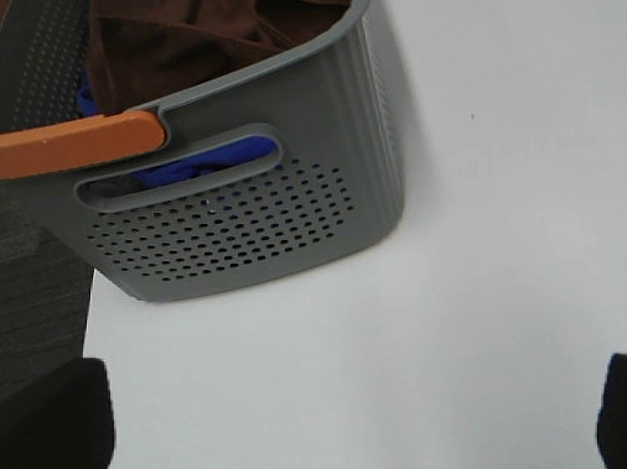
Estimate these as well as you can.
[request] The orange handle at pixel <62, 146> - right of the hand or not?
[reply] Nope.
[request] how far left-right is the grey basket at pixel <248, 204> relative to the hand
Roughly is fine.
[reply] 0.06 m to the left.
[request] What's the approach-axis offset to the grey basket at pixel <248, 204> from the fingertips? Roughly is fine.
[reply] About 0.26 m.
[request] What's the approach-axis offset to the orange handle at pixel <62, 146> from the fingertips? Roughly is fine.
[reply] About 0.21 m.
